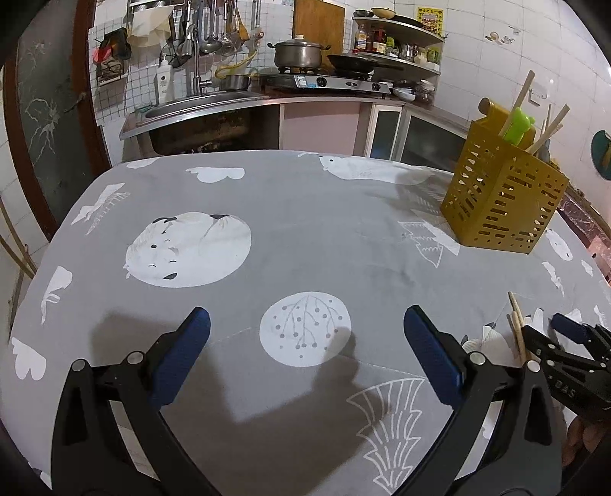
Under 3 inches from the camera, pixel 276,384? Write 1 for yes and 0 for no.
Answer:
0
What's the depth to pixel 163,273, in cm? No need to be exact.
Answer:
About 16 centimeters
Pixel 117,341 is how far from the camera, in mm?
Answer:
About 115 millimeters
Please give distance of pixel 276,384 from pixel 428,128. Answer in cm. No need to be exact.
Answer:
About 156 centimeters
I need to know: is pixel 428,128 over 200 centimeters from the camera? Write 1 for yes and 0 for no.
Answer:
0
